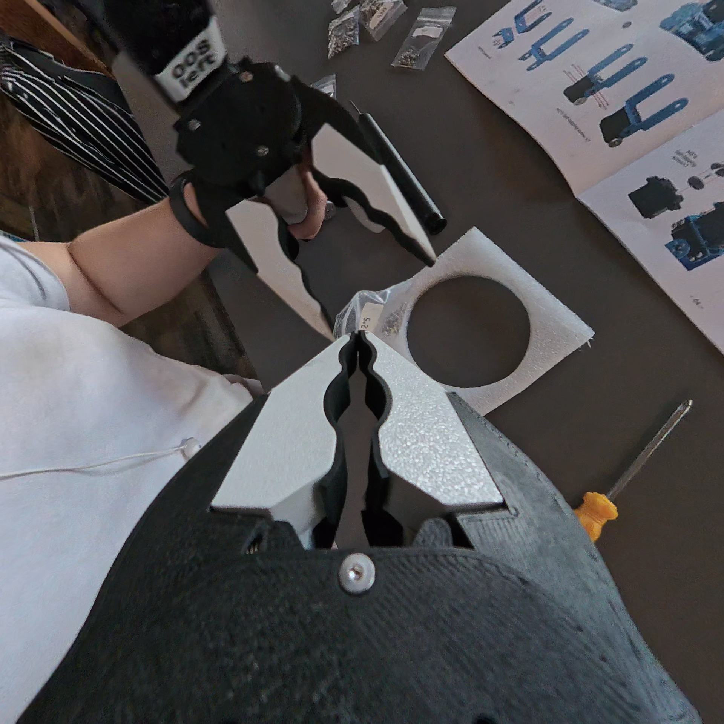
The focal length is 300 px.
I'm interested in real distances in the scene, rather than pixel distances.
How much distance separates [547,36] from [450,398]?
35.6 centimetres

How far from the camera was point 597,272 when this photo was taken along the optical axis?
8.39 inches

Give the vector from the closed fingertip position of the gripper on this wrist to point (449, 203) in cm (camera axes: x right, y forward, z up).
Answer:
(7.8, 11.1, 12.5)

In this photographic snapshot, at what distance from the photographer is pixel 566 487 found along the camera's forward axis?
0.196 meters

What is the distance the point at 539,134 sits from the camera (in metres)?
0.237

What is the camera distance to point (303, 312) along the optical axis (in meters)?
0.185

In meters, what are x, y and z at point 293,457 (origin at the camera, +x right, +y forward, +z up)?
(-0.017, 0.075, -0.024)

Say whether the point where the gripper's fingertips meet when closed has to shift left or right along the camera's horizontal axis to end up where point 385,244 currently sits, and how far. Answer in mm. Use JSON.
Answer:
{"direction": "right", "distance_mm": 23}

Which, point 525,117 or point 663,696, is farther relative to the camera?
point 525,117

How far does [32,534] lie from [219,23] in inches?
26.56

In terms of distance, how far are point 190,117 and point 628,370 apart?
308 millimetres

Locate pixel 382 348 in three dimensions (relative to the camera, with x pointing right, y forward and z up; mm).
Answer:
(8, 119, 5)

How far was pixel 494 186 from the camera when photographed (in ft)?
0.828

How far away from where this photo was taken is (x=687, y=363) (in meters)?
0.186

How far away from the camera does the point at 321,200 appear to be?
226 mm

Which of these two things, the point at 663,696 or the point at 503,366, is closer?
the point at 663,696

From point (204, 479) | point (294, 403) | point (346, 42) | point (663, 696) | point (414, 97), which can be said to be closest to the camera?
point (663, 696)

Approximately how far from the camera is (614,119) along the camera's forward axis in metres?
0.219

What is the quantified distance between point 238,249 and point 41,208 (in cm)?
447.9

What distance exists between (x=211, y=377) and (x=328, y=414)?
26.5 cm

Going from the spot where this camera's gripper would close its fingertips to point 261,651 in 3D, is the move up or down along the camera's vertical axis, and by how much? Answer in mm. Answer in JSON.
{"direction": "down", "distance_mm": 53}

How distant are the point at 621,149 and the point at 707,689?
0.328 m

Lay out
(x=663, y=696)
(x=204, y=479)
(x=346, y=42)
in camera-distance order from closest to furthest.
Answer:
(x=663, y=696) < (x=204, y=479) < (x=346, y=42)

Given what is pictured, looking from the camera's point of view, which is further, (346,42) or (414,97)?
(346,42)

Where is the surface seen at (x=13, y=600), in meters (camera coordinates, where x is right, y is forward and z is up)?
(-0.160, 0.139, -0.110)

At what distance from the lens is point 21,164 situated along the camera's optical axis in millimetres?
3443

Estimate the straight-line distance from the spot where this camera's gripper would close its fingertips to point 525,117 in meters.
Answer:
0.245
